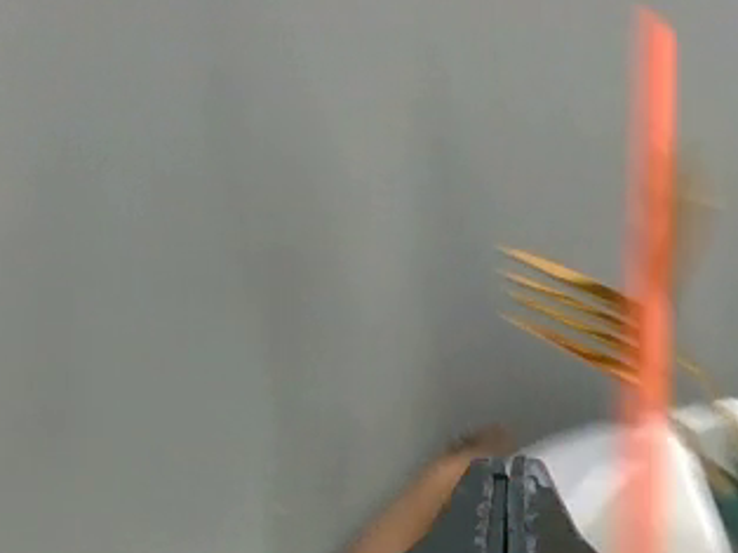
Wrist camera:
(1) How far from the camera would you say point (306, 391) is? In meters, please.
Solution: around 0.29 meters
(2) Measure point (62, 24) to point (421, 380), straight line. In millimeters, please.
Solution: around 154 millimeters
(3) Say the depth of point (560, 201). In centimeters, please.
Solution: around 34 centimeters
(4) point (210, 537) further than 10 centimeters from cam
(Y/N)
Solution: Y
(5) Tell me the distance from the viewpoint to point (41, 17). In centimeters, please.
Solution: around 30 centimeters
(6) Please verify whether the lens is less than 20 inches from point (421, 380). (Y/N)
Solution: Y
